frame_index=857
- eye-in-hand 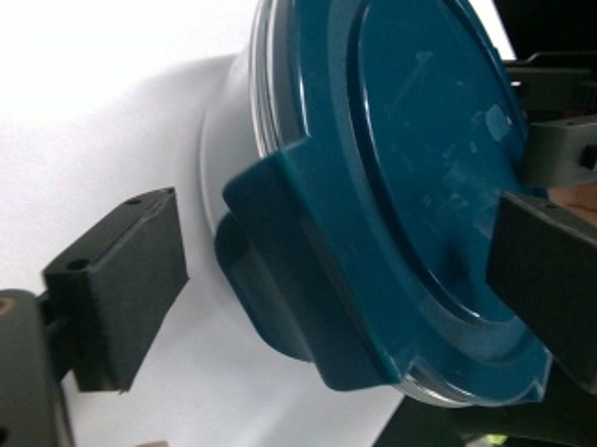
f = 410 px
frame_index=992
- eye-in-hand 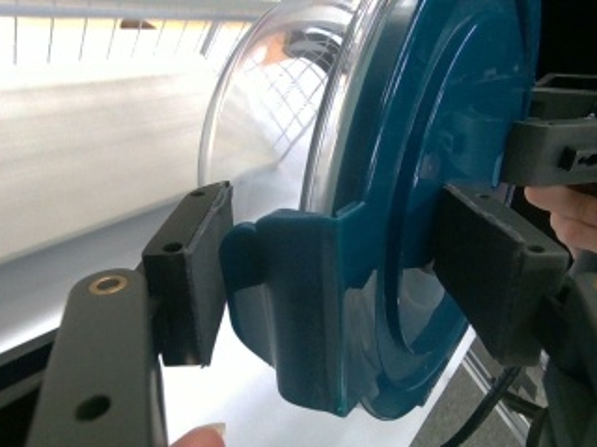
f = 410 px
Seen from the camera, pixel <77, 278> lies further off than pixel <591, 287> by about 215 mm.
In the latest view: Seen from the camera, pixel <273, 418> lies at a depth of 307 mm.
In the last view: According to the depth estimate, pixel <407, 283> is 110 mm from the camera.
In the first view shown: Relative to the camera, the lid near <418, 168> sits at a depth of 100 mm.
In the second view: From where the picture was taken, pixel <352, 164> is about 87 mm away.
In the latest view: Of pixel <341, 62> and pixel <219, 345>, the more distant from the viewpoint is pixel <219, 345>.
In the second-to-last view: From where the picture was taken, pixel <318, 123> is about 76 mm away.
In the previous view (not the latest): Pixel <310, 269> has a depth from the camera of 75 mm.
